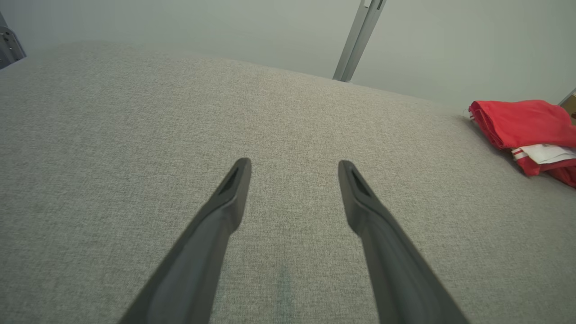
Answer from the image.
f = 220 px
What is the Euclidean distance between the metal post @ (359, 41) and the point at (127, 117)? (Unit: cm) Round it. Format: JSON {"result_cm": 69}
Is the metal post @ (359, 41) more distant from the camera than 130 cm? Format: JSON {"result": false}
Find the depth of the point at (388, 169). (Unit: cm) Round it. Format: JSON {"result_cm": 26}
